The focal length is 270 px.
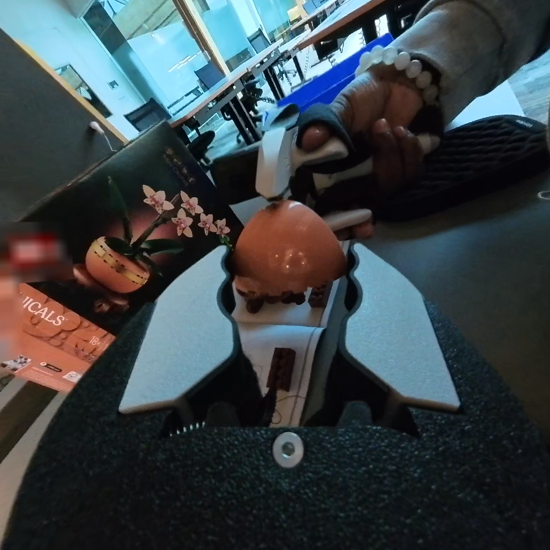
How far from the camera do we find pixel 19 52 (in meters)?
0.352

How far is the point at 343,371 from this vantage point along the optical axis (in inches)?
2.85

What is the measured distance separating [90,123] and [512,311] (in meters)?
0.535

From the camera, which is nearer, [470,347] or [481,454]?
[481,454]

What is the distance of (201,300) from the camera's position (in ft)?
0.309

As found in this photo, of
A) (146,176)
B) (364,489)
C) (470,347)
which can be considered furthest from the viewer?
(146,176)

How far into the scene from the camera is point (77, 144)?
1.228 feet

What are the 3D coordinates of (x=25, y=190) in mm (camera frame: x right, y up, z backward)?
(-291, 100, -326)

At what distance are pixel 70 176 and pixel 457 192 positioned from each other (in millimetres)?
461

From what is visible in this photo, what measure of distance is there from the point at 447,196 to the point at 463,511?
11.02 inches

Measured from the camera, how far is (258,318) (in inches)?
11.45

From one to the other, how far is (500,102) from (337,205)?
0.326 metres

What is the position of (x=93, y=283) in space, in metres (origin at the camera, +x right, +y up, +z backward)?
(-0.171, -0.007, -0.264)

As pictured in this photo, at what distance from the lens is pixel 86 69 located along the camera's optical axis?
3.914 metres

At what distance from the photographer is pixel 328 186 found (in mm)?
202

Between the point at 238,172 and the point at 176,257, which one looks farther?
the point at 176,257

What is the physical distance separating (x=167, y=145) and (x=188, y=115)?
2188 millimetres

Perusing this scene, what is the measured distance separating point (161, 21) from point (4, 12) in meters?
1.835

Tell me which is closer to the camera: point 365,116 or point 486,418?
point 486,418

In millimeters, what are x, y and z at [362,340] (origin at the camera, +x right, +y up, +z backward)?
(25, -18, -76)

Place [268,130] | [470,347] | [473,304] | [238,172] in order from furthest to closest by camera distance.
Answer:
[238,172]
[473,304]
[268,130]
[470,347]

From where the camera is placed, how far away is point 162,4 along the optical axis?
390.3 cm

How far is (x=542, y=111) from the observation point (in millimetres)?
963
